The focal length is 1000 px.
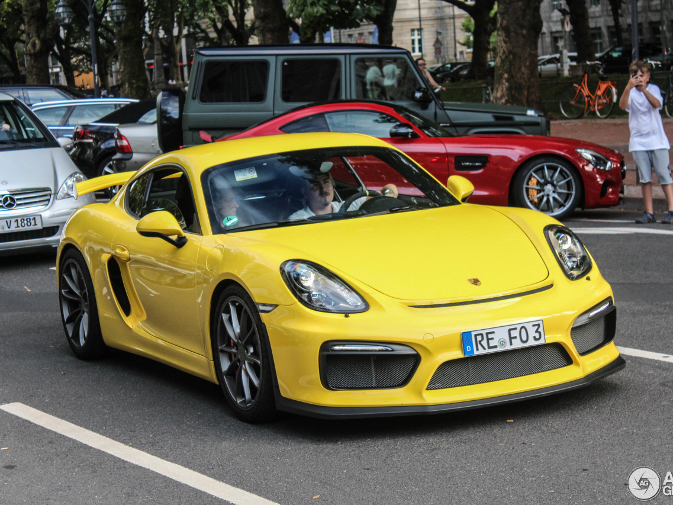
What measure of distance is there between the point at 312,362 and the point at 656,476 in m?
1.42

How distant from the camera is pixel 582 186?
10846mm

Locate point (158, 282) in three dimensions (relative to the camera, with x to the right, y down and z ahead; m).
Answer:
(-0.93, 0.16, 5.28)

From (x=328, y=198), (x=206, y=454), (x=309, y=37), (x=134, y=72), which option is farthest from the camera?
(x=134, y=72)

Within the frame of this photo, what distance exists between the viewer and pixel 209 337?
4.84m

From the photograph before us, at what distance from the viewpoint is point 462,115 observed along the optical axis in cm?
1213

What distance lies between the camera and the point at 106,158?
1558cm

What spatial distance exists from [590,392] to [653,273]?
3453mm

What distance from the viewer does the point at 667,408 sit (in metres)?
4.46

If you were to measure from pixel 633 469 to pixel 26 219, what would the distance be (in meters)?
7.28

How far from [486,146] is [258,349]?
22.3 ft

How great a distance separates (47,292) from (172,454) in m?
4.78

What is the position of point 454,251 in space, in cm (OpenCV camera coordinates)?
(55, -1, 464)

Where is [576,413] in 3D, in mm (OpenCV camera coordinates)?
(1066, 716, 4462)

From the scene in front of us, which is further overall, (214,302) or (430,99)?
(430,99)

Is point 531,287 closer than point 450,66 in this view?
Yes

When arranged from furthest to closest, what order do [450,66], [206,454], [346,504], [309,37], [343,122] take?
[450,66] → [309,37] → [343,122] → [206,454] → [346,504]

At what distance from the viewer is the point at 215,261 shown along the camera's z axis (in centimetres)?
476

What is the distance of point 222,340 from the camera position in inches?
187

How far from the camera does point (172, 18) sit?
47806 mm

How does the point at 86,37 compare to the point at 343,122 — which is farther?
the point at 86,37

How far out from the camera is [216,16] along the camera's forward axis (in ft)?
194

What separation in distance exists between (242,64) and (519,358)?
8.26 meters
